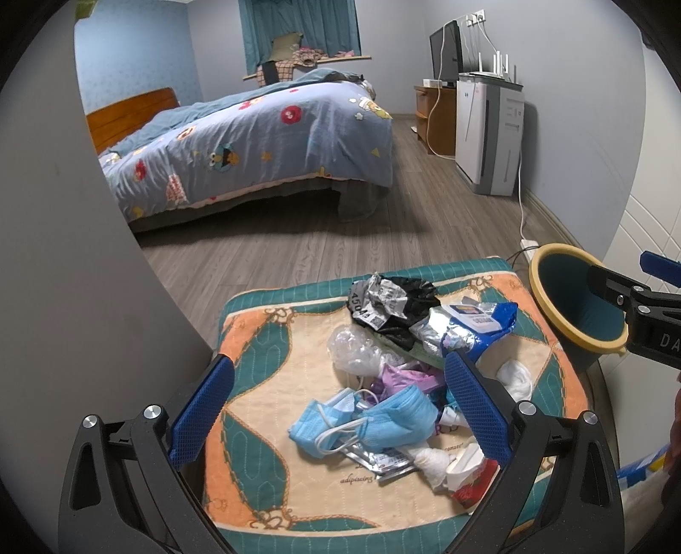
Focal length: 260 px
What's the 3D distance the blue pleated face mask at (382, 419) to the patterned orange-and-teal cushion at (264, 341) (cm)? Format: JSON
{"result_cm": 21.3}
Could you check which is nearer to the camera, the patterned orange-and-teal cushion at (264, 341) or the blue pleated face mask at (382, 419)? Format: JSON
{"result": "blue pleated face mask"}
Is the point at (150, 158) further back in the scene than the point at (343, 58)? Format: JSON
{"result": false}
